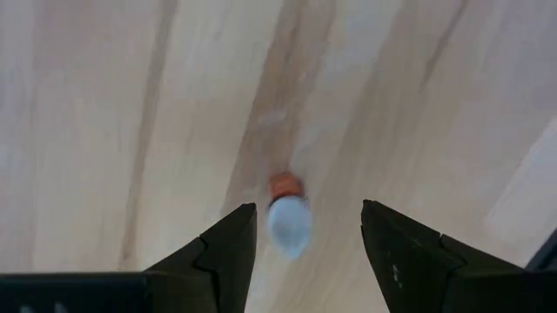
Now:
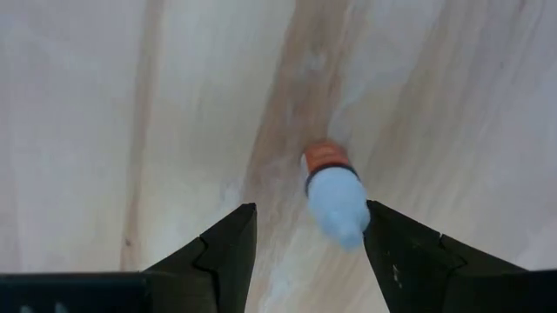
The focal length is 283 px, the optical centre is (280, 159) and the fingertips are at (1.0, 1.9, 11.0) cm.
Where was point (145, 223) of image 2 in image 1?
[142, 234]
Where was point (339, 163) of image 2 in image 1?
[296, 193]
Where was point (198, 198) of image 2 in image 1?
[187, 213]
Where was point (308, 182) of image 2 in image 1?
[271, 207]
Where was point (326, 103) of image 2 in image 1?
[287, 145]
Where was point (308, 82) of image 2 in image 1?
[274, 128]
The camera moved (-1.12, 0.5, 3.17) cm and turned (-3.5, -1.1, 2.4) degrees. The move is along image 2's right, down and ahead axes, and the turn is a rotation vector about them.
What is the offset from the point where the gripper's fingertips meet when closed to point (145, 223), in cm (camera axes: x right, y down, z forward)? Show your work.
Same point in image 1: (142, 234)
Lens distortion: small
With the camera's turn undone = (142, 234) rotated by (3.5, 1.1, -2.4) degrees = (153, 221)
Shift in x = 153 − 145 = 8 px, too small to triangulate
Depth by eye ≈ 12.4 cm
Right of the camera = (x − centre x) × depth ÷ focal length = (145 − 280) × 12.4 ÷ 283 = -5.9 cm
Down from the camera = (y − centre y) × depth ÷ focal length = (223 − 159) × 12.4 ÷ 283 = 2.8 cm
Offset = (right, down, depth) − fingertips = (-5.9, 2.8, 12.4) − (1.0, 1.9, 11.0) = (-6.9, 0.9, 1.4) cm
Between the fingers? no
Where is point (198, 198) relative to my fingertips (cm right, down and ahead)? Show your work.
Same point in image 1: (187, 213)
Lens distortion: small
With the camera's turn undone = (187, 213) rotated by (3.5, 1.1, -2.4) degrees = (196, 199)
Shift in x = 196 − 198 = -2 px, too small to triangulate
Depth by eye ≈ 11.9 cm
Right of the camera = (x − centre x) × depth ÷ focal length = (198 − 280) × 11.9 ÷ 283 = -3.4 cm
Down from the camera = (y − centre y) × depth ÷ focal length = (198 − 159) × 11.9 ÷ 283 = 1.6 cm
Offset = (right, down, depth) − fingertips = (-3.4, 1.6, 11.9) − (1.0, 1.9, 11.0) = (-4.4, -0.3, 0.9) cm
Between the fingers? maybe
